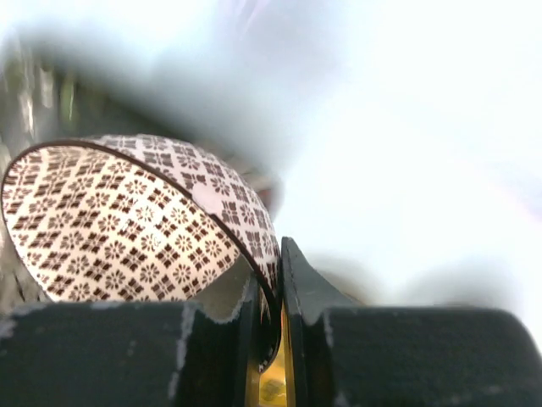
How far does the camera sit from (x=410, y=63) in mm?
239

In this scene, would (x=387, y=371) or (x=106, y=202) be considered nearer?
(x=387, y=371)

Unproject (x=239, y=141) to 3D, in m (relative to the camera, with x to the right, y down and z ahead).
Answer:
(-0.027, -0.048, 0.248)

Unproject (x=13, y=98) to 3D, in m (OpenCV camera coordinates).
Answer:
(-0.166, -0.068, 0.208)

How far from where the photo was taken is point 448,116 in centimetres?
25.4

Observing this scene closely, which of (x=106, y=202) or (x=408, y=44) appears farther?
(x=408, y=44)

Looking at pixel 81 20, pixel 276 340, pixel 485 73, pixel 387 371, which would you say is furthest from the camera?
pixel 485 73

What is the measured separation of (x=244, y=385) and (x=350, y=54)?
0.229 metres

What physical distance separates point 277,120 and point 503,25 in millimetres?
178

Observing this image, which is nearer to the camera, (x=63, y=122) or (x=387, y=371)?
(x=387, y=371)

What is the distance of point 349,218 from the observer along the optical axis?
0.274m

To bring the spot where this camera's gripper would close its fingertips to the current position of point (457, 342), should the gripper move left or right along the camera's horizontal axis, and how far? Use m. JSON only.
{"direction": "right", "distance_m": 0.019}

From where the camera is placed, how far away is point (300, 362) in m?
0.056

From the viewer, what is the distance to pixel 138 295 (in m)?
0.154

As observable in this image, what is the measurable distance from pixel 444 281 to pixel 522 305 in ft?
0.304

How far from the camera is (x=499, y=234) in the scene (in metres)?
0.292

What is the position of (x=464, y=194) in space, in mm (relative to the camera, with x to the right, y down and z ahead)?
(159, -10, 276)

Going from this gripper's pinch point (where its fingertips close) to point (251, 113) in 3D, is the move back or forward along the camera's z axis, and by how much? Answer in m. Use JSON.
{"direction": "forward", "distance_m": 0.092}

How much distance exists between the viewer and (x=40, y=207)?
131mm

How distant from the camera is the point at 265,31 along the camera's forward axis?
226 millimetres

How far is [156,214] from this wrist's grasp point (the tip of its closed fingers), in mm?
56

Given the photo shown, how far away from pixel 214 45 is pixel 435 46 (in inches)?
6.24

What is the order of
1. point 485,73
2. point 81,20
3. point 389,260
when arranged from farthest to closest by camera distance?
point 389,260
point 485,73
point 81,20

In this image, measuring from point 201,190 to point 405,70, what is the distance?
0.211 m

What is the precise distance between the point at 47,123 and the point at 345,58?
20.9 centimetres

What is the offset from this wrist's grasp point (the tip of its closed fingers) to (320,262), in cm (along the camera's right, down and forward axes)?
(4.0, 3.1, 13.5)

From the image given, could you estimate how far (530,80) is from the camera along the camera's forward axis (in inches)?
9.94
